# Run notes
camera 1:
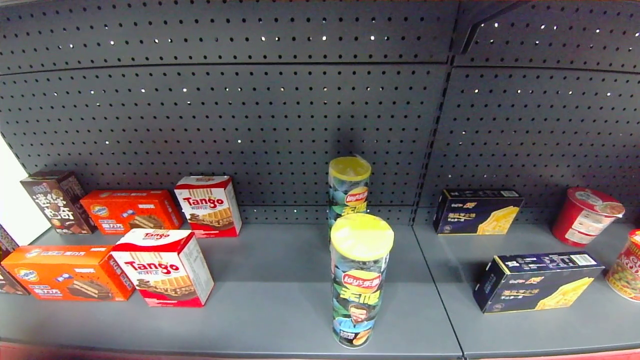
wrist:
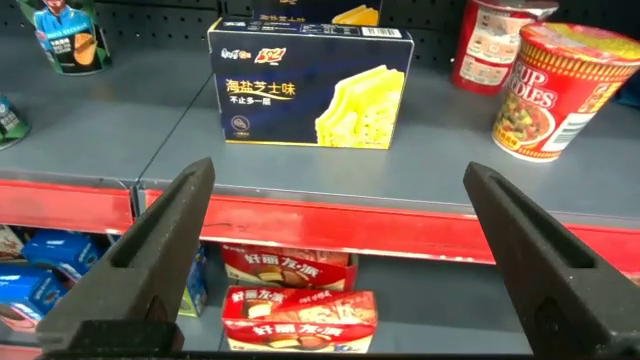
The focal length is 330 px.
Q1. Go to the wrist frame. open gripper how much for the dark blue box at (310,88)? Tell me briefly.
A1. Roughly 10.4cm.

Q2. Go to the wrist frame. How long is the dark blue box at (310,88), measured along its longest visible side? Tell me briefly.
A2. 15.6cm or so.

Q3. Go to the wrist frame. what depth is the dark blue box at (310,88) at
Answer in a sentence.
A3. It's about 27.0cm away.

